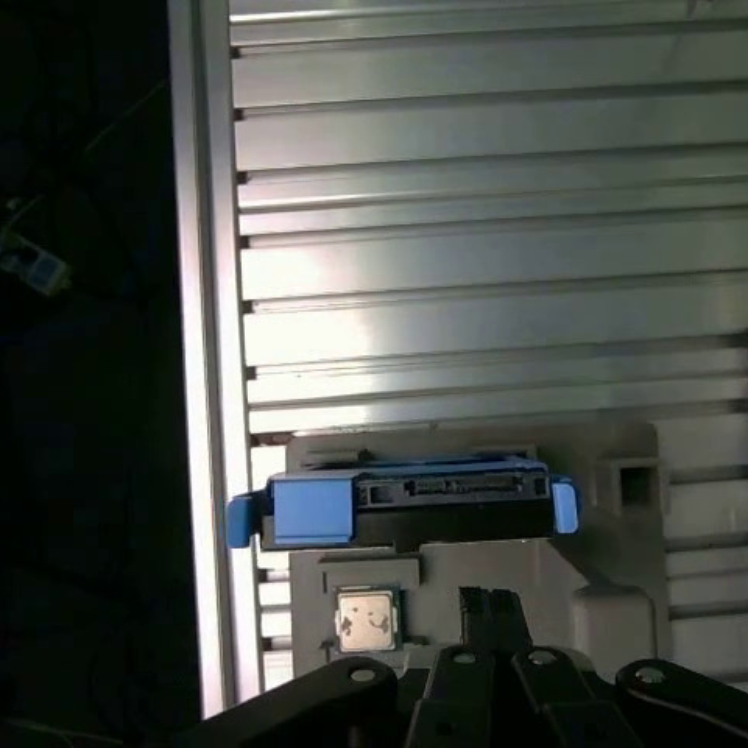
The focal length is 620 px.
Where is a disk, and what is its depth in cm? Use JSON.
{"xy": [409, 502], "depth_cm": 21.0}
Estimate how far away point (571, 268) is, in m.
0.371
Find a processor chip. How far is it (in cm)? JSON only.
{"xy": [366, 620], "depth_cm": 33.9}
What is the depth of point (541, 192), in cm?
37.3
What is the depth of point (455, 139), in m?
0.374
